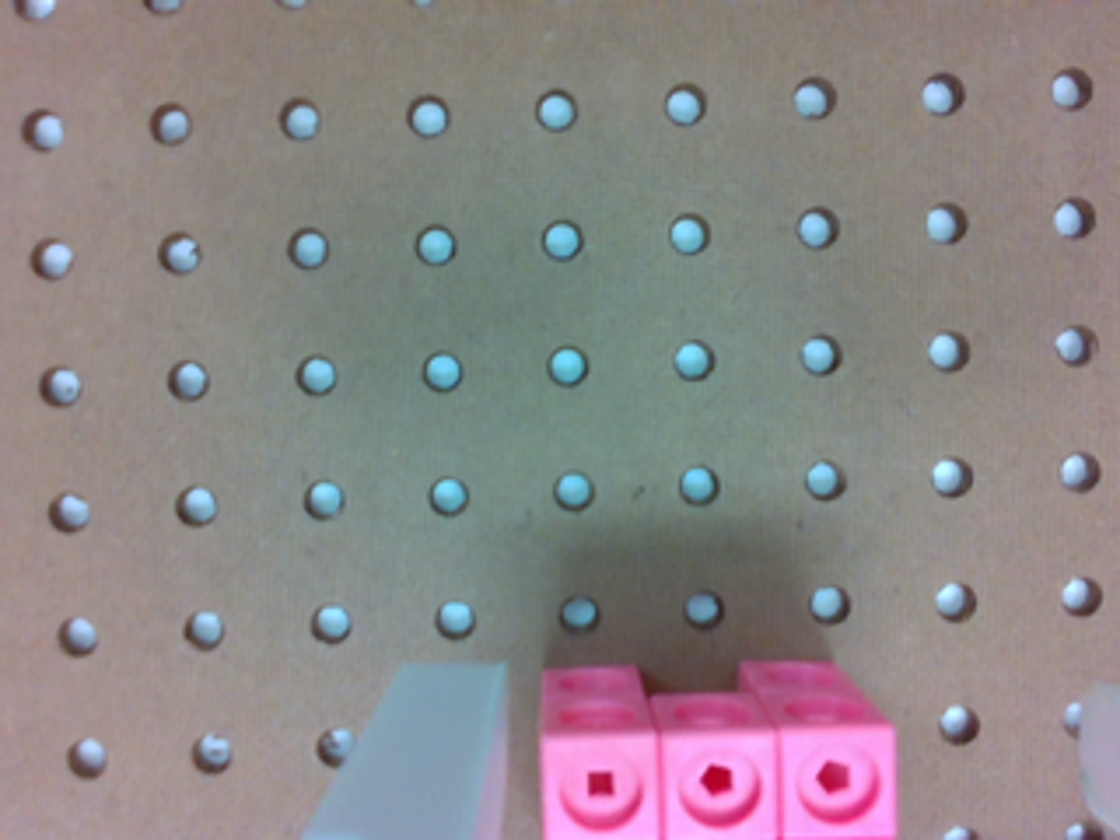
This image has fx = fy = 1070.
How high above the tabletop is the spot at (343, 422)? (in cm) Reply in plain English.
Its height is 0.0cm.
